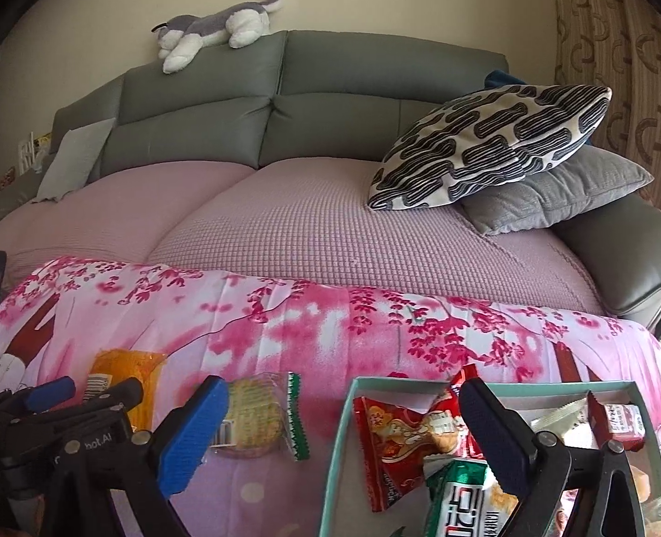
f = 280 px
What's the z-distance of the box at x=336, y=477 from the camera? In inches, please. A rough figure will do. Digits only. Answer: 5
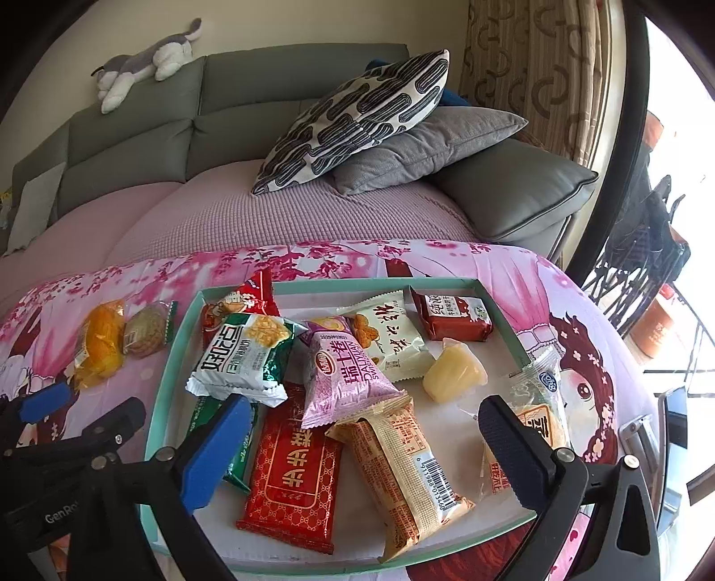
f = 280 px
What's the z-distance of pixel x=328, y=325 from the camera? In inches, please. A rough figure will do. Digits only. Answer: 8
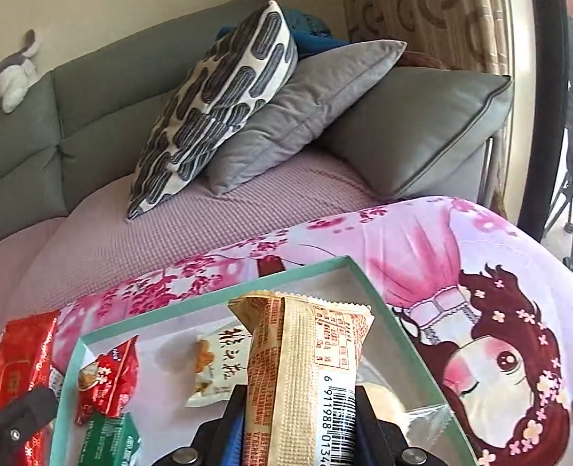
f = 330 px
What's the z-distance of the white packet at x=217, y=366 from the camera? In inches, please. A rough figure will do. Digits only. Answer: 9
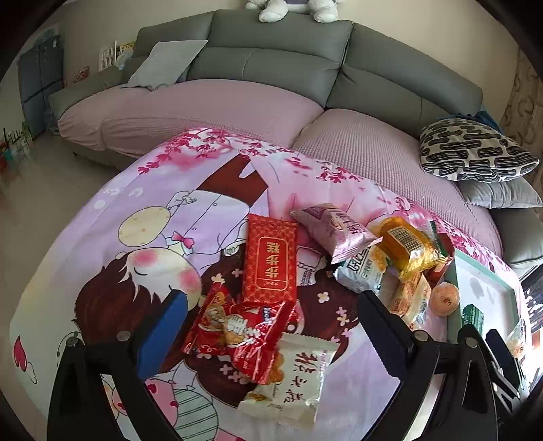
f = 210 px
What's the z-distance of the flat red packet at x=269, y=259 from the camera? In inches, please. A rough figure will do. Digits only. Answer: 8
